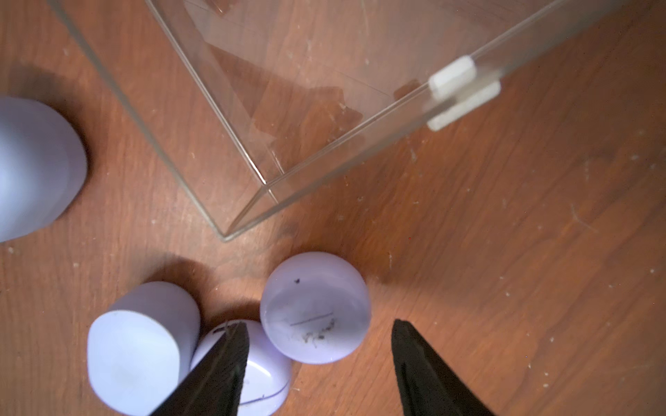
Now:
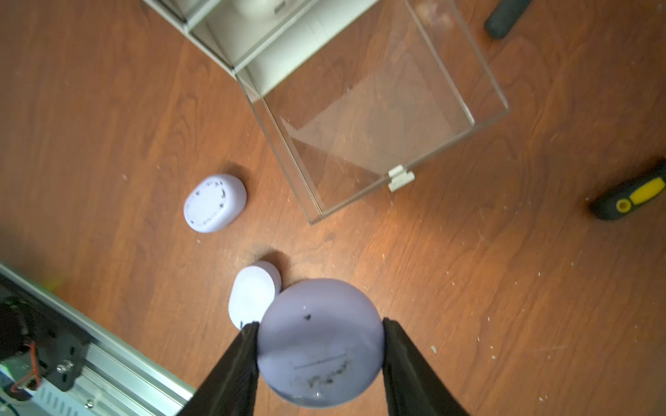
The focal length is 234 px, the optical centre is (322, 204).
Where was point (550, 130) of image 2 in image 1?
out of view
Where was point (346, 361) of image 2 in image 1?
moved
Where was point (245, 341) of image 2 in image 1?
on the gripper
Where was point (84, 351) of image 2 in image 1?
out of view
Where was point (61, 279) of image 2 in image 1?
out of view
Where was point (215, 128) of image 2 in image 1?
out of view
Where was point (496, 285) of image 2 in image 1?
[577, 292]
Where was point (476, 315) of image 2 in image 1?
[533, 336]
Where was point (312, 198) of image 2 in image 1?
[242, 151]
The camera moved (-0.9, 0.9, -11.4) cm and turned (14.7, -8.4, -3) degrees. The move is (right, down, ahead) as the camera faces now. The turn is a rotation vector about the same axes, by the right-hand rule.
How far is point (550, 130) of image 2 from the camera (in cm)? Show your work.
Same point in image 1: out of view, so can't triangulate
Depth ≈ 18.2 cm
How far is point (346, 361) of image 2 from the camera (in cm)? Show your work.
Same point in image 1: it moved, so can't triangulate
Depth ≈ 7.9 cm
